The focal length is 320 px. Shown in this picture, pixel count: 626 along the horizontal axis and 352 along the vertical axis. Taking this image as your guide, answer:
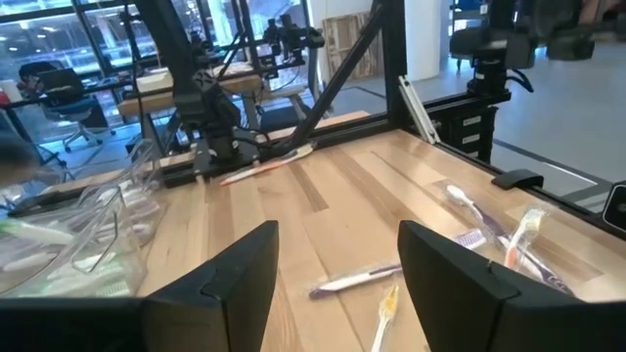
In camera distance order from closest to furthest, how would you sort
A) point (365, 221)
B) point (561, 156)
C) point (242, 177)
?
1. point (365, 221)
2. point (242, 177)
3. point (561, 156)

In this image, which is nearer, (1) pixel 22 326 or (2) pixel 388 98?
(1) pixel 22 326

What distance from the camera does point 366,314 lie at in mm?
276

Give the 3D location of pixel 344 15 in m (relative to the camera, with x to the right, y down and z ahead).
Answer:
(0.352, -1.935, 3.723)

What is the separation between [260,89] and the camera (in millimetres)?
1869

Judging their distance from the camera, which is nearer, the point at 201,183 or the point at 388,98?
the point at 201,183

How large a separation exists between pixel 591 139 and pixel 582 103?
872 mm

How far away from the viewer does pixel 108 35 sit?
11.348 ft

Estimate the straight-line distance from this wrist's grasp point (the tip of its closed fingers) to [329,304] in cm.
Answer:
20.7

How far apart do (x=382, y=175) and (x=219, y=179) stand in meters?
0.290

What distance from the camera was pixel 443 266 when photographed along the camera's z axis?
77 millimetres

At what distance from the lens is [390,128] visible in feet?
2.183

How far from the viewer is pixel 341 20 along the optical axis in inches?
146.64

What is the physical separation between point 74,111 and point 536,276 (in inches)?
180.45

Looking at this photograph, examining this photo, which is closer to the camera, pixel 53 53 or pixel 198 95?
pixel 198 95

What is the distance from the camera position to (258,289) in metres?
0.078

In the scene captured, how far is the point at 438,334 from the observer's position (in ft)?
0.264

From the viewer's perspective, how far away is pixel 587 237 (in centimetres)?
31.3

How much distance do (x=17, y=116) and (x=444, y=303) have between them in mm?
4690

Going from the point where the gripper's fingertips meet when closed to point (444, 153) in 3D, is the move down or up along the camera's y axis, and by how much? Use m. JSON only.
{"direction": "up", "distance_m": 0.063}

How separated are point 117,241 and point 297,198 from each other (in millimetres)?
237

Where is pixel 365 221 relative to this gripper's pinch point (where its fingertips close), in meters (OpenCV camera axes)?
(0.053, 0.034, 0.287)

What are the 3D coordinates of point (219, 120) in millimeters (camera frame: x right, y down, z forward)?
(-170, -104, 563)

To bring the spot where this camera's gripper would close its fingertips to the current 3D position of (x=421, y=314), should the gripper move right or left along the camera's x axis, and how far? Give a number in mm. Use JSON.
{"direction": "right", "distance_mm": 20}

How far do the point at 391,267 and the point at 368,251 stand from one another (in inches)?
1.34

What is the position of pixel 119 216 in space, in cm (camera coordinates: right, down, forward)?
(-20.6, 4.0, 33.2)

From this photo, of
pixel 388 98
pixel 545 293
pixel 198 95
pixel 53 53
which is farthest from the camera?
pixel 53 53
